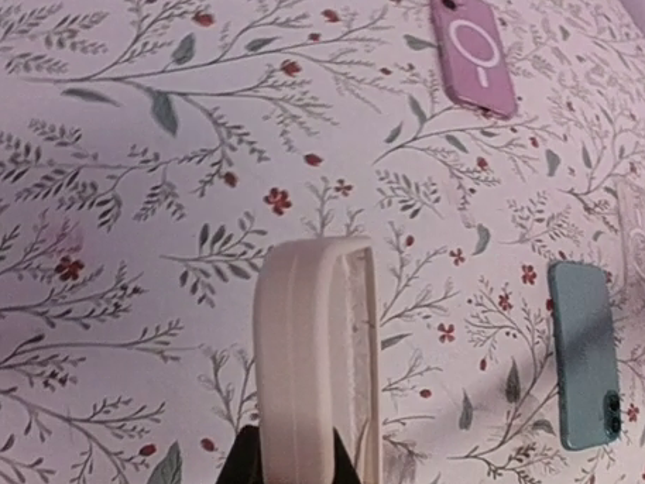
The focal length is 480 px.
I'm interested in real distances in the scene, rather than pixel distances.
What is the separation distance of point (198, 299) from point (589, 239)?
333 millimetres

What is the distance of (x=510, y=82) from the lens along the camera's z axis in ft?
1.315

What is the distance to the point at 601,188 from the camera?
1.369 feet

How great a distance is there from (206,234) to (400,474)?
0.179 metres

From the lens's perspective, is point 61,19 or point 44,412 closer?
point 44,412

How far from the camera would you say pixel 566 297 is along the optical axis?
1.121 ft

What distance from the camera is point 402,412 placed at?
0.272 m

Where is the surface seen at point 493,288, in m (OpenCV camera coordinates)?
(0.120, 0.034, 0.326)

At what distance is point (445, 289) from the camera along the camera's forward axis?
311 millimetres

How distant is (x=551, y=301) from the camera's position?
34.3 centimetres

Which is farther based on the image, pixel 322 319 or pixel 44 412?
pixel 44 412

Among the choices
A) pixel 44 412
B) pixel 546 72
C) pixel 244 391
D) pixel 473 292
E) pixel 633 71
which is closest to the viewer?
pixel 44 412

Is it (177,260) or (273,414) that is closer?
(273,414)

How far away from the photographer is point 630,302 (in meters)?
0.381

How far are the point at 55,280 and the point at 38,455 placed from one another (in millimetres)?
92

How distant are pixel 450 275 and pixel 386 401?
0.096m

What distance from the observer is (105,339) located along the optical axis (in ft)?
0.742

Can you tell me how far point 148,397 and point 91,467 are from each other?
4.8 centimetres

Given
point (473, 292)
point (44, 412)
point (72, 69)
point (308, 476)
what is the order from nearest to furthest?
point (308, 476) → point (44, 412) → point (72, 69) → point (473, 292)

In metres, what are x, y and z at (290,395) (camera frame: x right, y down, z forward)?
(-0.005, 0.023, 0.070)

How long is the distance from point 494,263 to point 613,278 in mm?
148

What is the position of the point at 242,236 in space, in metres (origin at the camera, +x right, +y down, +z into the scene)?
(-0.046, -0.003, 0.272)

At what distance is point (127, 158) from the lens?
261 mm
